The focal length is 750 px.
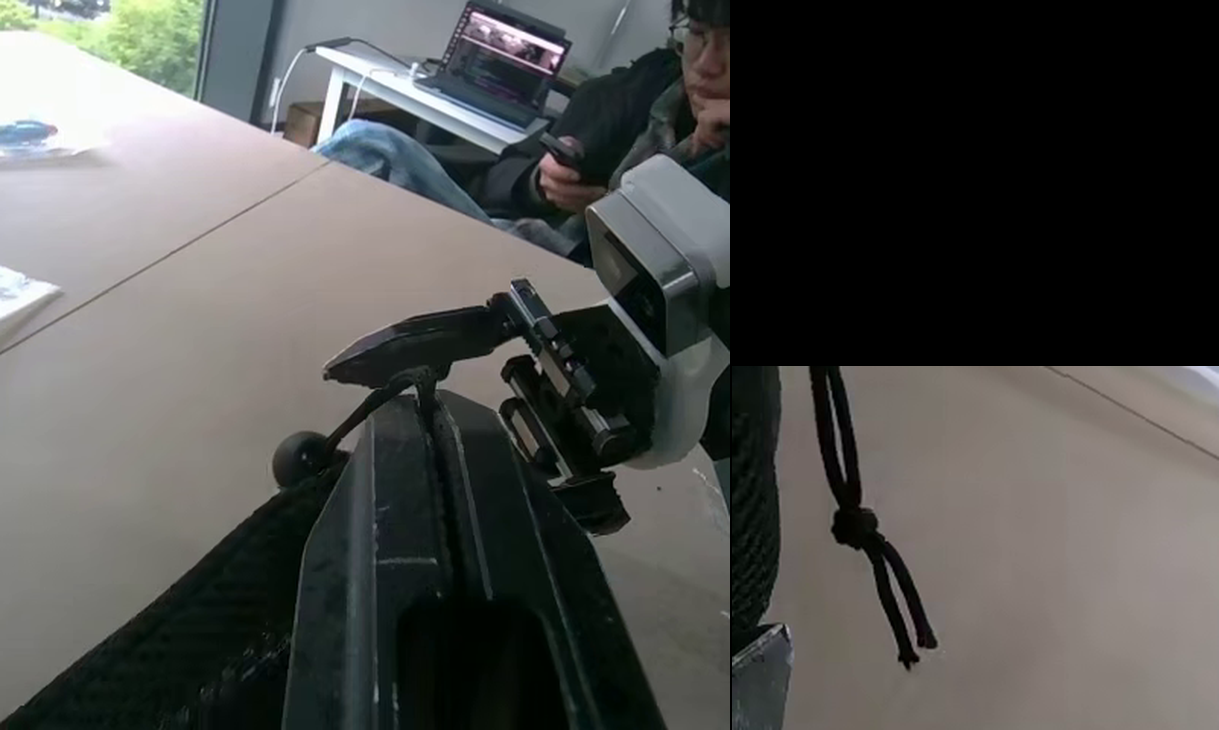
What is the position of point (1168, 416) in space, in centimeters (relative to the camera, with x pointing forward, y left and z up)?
(27.5, -7.0, 4.8)

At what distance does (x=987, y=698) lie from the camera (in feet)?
0.589

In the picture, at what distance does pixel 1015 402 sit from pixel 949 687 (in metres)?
0.121

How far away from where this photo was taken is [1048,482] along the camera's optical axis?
9.50 inches

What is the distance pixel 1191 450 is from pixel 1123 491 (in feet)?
0.125

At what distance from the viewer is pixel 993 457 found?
24.3 centimetres

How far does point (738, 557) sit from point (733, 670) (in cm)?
3.0

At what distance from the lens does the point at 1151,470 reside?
255 millimetres

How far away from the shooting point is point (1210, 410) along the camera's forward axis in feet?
0.922

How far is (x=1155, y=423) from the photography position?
0.272m

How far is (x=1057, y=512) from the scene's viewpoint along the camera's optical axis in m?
0.232

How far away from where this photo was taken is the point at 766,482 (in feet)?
0.357

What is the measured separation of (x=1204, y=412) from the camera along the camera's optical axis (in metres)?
0.280

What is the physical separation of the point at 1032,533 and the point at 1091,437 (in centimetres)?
5.5

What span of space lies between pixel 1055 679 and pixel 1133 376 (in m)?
0.142

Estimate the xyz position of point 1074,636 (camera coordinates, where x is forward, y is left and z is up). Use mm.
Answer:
(199, -26, -24)

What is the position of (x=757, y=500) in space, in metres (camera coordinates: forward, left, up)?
(0.106, 0.031, 0.007)
